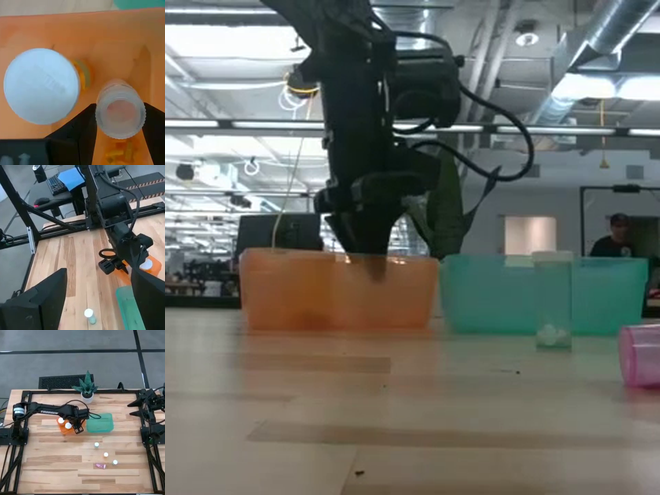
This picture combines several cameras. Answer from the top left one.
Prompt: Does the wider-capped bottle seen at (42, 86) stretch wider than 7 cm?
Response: no

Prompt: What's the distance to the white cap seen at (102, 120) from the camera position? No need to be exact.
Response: 9 cm from the camera.

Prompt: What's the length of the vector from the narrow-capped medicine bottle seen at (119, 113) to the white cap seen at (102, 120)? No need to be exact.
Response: roughly 1 cm

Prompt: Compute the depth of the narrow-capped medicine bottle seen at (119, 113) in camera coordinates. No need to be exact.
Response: Estimated at 9 cm.

